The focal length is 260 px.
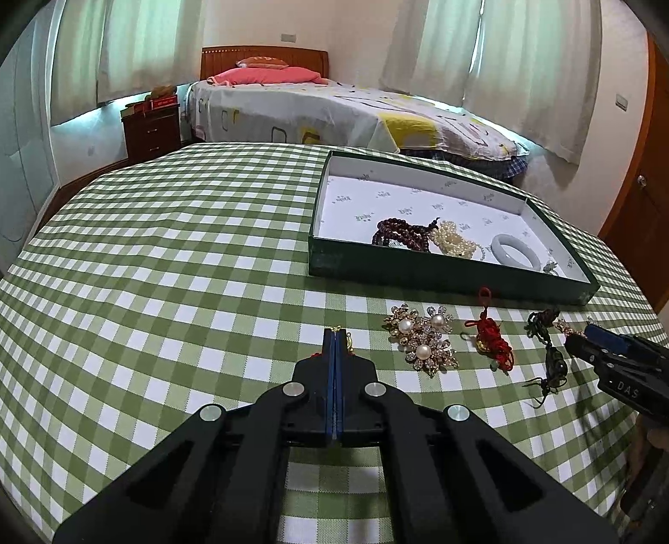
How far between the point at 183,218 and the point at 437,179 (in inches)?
13.03

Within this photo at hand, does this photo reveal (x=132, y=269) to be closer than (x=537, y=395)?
No

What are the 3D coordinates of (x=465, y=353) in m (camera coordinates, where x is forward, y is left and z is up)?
(0.159, -0.090, -0.056)

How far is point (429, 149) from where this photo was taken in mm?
631

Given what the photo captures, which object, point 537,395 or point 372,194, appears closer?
point 537,395

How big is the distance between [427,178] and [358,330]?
0.890ft

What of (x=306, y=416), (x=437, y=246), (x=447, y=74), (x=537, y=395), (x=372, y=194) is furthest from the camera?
(x=447, y=74)

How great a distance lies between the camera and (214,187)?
295mm

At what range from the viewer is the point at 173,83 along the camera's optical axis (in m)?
1.424

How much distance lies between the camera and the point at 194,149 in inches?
18.78

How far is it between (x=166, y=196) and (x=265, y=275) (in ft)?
0.669

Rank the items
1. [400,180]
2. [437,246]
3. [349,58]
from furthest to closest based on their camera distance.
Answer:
[349,58]
[400,180]
[437,246]

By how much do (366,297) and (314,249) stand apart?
1.99 inches

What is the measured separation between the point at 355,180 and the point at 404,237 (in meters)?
0.139

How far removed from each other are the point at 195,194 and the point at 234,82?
1809mm

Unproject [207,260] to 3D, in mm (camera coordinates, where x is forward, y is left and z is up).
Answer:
(197, 104, 10)

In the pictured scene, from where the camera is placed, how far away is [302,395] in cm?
7.3

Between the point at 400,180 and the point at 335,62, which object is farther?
the point at 335,62

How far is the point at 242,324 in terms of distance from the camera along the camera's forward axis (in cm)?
15.8

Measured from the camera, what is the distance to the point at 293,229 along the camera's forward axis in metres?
0.242

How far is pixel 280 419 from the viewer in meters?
0.063

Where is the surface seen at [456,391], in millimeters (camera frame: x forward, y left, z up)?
(137, -75, -73)

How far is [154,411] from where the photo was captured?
0.104 m
